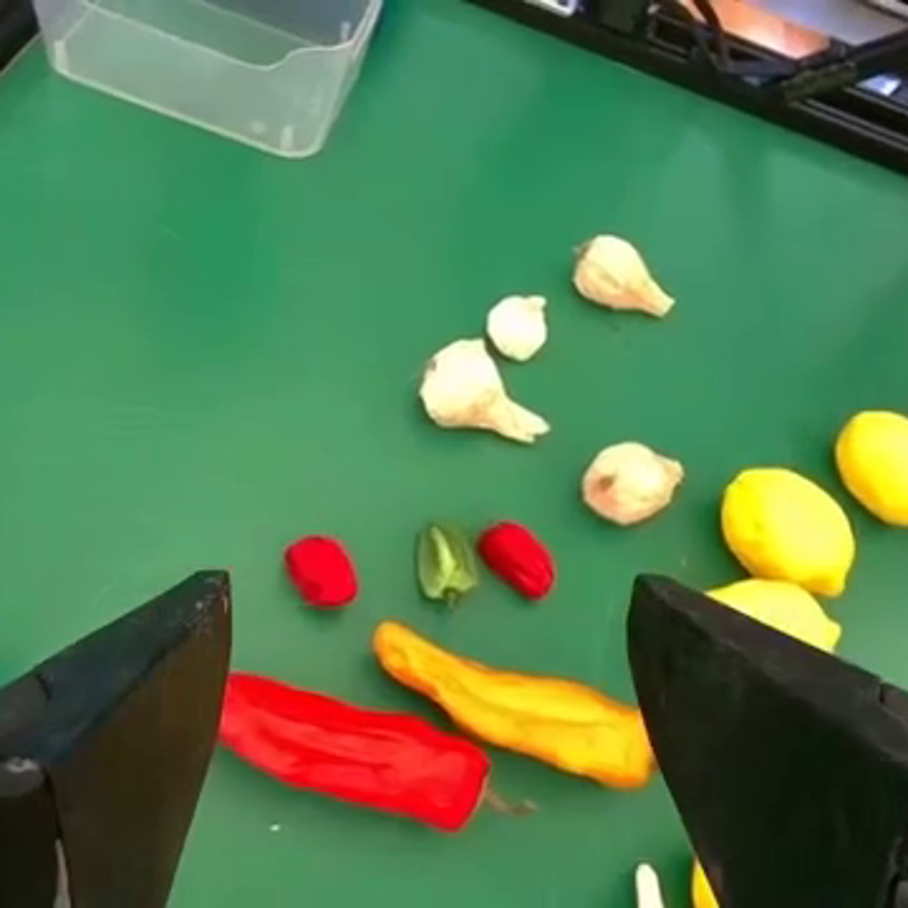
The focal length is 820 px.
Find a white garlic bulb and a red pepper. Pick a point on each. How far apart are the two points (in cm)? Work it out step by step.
White garlic bulb: at (634, 477), depth ≈ 39.8 cm
Red pepper: at (369, 757), depth ≈ 30.6 cm
Offset across the image ≈ 16.6 cm
Depth offset = 39.8 − 30.6 = 9.2 cm
Distance = √(offset across the image² + depth offset²) = √(16.6² + 9.2²) = 19.0 cm
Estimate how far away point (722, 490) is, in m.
0.44
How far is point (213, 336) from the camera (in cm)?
42.3
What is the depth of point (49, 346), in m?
0.40
